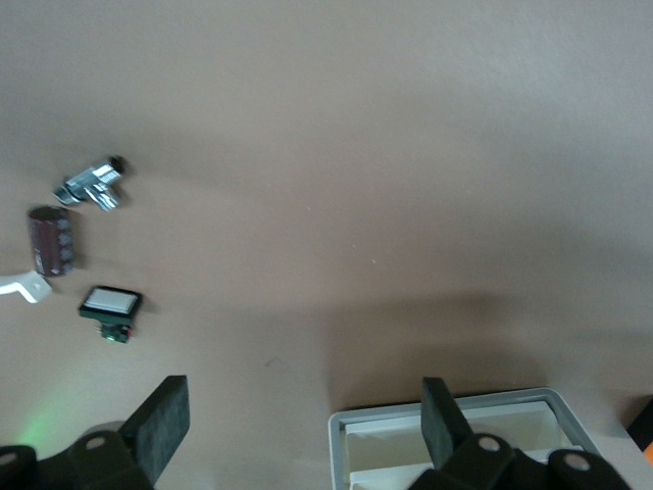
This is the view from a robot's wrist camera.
### What's the approach-axis offset to the white curved bracket @ (31,285) from the fingertips? In centimetres, please. Number only.
21.8

### How far laterally do the gripper fingers have to travel to be aligned with the white curved bracket @ (31,285)? In centimetres, please. Number only. Count left as positive.
28.1

